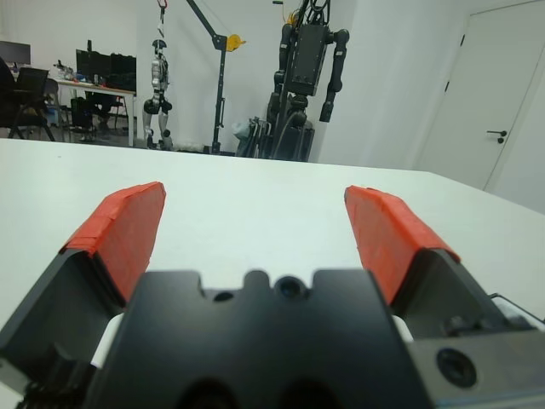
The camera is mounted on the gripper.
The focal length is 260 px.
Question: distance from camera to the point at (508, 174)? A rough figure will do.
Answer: approximately 205 cm

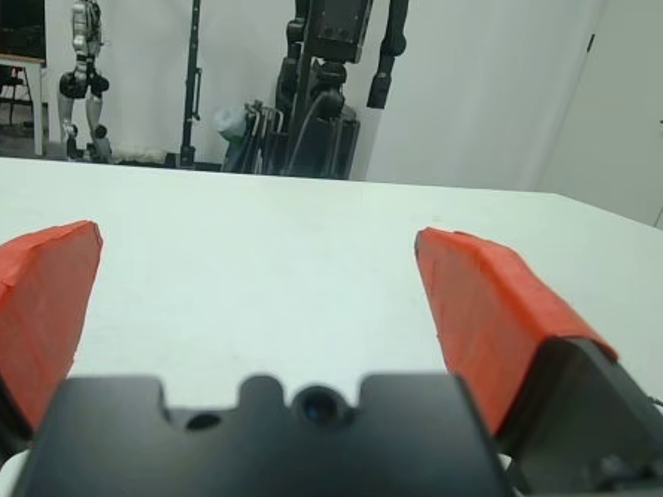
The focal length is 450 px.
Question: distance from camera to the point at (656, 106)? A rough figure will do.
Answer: approximately 259 cm

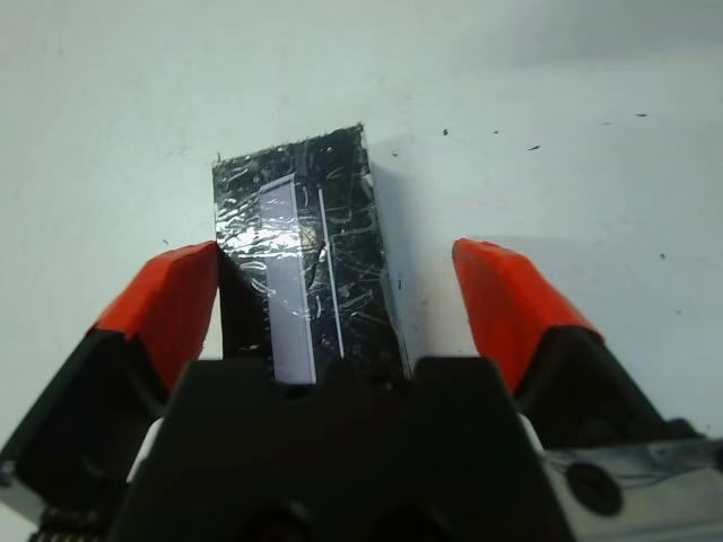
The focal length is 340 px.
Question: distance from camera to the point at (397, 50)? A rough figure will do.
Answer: approximately 14 cm

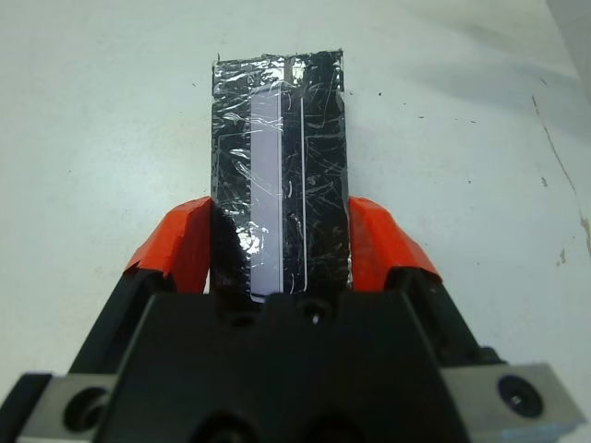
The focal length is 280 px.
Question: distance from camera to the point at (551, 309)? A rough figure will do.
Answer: approximately 14 cm

